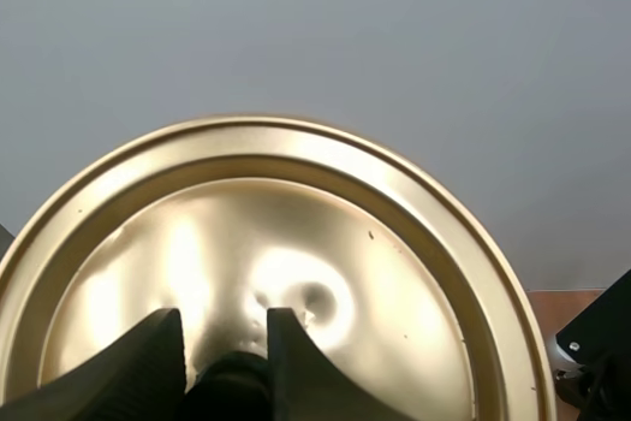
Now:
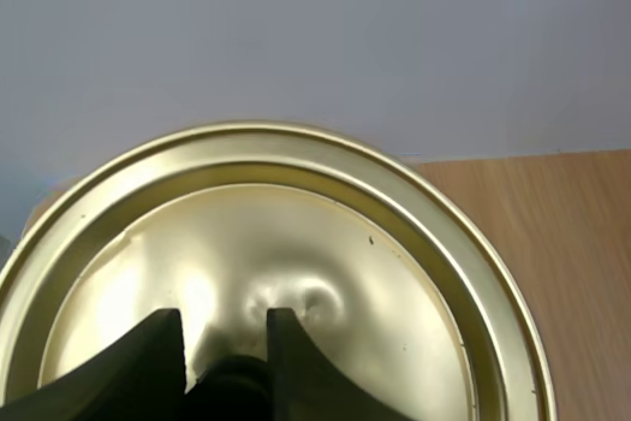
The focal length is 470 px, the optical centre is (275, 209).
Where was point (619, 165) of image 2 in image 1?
[567, 307]
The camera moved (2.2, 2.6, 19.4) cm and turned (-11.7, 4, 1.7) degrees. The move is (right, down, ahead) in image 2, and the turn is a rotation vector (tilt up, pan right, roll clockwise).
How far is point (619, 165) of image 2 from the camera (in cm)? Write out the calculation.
In image 1: (567, 307)
Lens distortion: small
With the camera's turn undone = (567, 307) rotated by (11.7, -4, -1.7) degrees = (520, 200)
Parallax in x = 520 - 619 = -99 px
Pixels from centre = 520 - 275 = 245 px
Depth = (focal length · move right - pixels from centre · move ahead) / parallax = (470 · 2.2 - 245 · 19.4) / (-99) = (1034 - 4753) / (-99) = -3719 / (-99) = 37.6 cm
